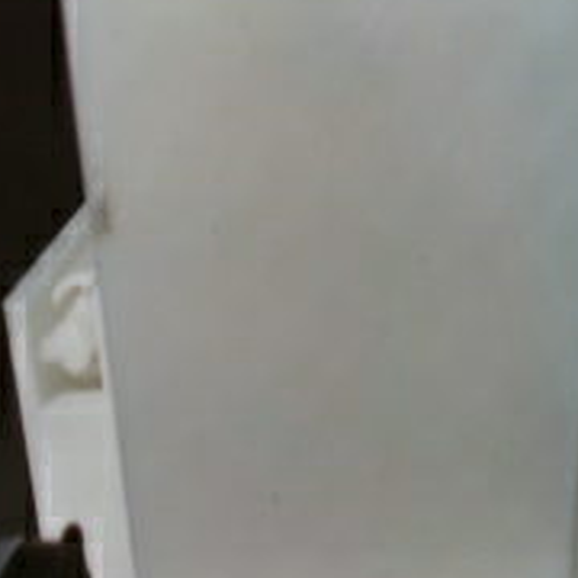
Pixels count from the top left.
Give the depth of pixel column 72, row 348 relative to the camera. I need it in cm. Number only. 10.0
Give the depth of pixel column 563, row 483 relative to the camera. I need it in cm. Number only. 6.3
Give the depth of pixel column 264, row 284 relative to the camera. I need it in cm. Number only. 5.8
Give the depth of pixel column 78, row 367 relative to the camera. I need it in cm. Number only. 10.0
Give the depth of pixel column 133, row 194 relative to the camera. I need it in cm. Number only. 5.7
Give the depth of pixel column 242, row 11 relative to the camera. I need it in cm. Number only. 5.3
